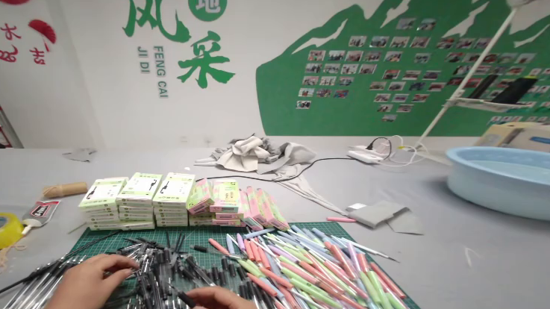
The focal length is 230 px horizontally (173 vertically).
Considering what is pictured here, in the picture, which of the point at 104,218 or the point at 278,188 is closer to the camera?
the point at 104,218

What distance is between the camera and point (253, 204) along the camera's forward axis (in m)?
0.563

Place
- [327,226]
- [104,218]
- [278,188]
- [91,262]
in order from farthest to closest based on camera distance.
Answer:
[278,188] → [327,226] → [104,218] → [91,262]

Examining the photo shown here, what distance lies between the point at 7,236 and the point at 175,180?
1.334ft

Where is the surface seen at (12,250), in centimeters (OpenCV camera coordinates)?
(-54.7, 25.5, 32.4)

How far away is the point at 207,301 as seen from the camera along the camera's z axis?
253 millimetres

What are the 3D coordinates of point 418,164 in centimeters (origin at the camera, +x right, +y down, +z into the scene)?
(59.1, 7.5, 119.7)

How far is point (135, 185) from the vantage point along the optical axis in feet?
1.581

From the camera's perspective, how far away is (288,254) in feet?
1.417

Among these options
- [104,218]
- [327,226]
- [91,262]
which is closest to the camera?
[91,262]

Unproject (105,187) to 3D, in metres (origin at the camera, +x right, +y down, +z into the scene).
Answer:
(-0.401, 0.094, 0.469)

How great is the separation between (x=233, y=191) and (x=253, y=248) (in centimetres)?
18.2

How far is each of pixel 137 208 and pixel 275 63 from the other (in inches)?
113.16

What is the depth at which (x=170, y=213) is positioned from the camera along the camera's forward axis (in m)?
0.461

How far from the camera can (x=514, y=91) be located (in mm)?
1147

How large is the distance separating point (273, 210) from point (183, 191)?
22.2 cm

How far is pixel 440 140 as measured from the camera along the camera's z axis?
4.950 ft

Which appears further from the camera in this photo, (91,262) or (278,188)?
(278,188)

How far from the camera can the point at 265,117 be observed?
3367 mm

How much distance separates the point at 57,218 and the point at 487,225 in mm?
1115

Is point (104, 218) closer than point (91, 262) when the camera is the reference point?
No

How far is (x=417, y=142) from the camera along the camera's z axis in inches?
55.45

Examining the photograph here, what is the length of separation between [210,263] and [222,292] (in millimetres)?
153
